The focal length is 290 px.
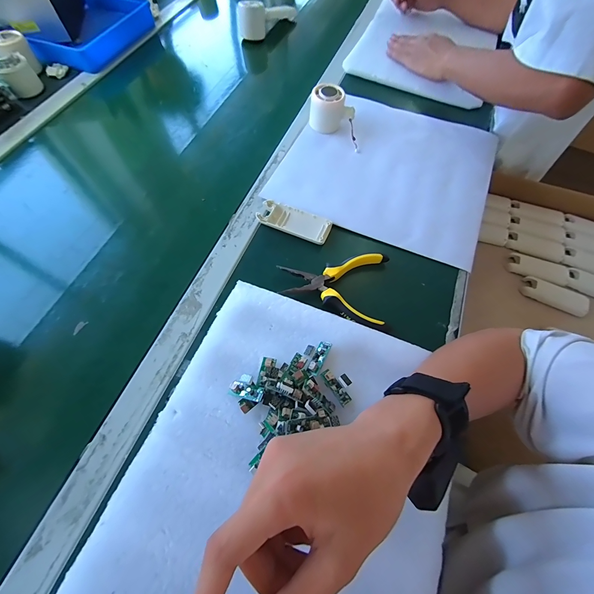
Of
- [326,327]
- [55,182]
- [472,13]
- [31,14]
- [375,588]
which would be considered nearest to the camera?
[375,588]

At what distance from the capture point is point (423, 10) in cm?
68.7

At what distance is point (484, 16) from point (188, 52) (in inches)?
44.36

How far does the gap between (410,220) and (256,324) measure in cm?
28.5

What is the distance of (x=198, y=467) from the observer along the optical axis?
0.261 meters

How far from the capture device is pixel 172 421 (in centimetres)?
27.9

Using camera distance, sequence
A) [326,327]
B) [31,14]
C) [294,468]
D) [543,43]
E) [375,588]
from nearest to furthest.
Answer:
[294,468], [375,588], [326,327], [543,43], [31,14]

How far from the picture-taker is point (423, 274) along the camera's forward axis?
1.299ft

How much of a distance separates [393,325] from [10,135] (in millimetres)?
724

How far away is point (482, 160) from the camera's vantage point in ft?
1.609

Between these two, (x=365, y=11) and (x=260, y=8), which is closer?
(x=260, y=8)

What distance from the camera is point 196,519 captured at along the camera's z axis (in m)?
0.244

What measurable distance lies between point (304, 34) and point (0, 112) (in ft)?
3.759

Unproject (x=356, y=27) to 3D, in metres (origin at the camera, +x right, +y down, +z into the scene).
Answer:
(0.140, -0.632, 0.676)

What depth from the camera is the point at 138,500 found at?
0.249 meters

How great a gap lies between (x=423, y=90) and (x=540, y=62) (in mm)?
230

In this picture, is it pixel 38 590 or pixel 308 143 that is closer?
pixel 38 590

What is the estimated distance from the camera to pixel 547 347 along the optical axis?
0.884ft

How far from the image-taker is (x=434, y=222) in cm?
43.0

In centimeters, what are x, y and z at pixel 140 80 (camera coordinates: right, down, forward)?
(-62.4, -86.1, 114.9)

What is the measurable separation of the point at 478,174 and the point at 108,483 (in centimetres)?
64.6

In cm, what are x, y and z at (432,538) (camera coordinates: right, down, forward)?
(11.6, 20.6, 24.7)

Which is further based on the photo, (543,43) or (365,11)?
(365,11)
